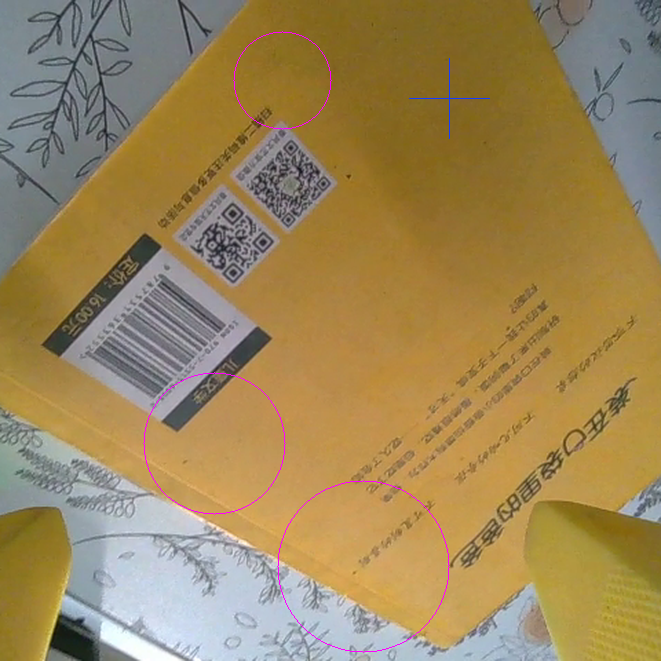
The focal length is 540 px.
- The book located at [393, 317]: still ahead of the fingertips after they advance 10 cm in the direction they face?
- No.
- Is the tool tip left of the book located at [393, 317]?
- Yes.
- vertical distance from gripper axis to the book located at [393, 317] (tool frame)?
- Up 1.6 cm.
